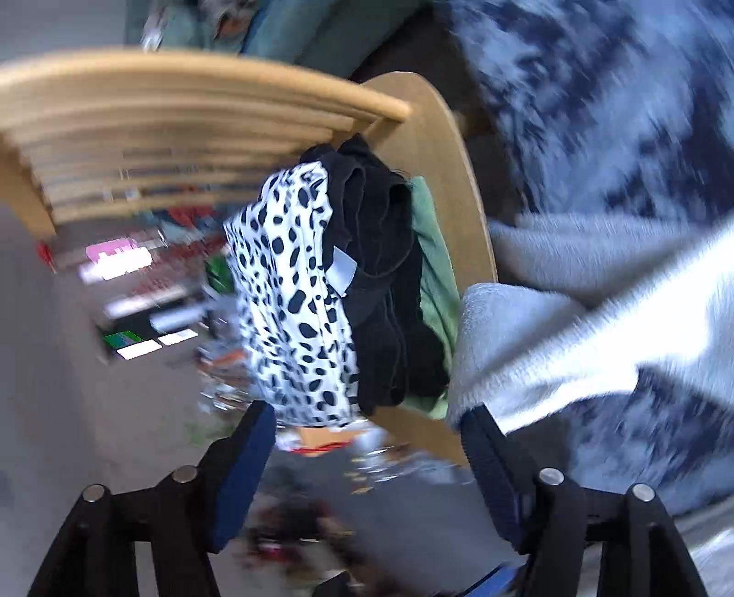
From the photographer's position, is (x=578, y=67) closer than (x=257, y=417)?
No

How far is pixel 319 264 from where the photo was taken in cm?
26.5

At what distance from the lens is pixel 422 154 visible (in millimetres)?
277

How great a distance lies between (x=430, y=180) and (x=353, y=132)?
0.109 m

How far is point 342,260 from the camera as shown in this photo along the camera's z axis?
0.863ft

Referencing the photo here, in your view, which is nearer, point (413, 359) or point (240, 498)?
point (240, 498)

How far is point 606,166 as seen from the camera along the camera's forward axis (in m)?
0.189

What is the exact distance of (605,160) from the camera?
0.188 metres

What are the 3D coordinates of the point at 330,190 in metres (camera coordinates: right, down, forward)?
(-0.027, -0.096, 0.254)

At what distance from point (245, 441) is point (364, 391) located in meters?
0.236

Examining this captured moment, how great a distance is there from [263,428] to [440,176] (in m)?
0.254

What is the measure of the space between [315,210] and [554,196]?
192mm

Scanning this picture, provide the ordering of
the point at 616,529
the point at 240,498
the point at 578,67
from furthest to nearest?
the point at 578,67 > the point at 240,498 > the point at 616,529

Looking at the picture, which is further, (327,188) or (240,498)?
(327,188)

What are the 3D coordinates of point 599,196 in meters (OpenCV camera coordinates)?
(0.176, -0.088, 0.203)

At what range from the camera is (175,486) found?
5.7 centimetres

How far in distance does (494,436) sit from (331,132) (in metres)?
0.355

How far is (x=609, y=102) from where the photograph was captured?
16.4cm

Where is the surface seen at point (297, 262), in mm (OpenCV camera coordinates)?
(-54, -41, 268)

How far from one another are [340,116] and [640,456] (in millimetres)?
425

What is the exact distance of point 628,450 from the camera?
0.220 meters

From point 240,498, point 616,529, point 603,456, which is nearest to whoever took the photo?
point 616,529

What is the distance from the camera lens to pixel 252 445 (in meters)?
0.076
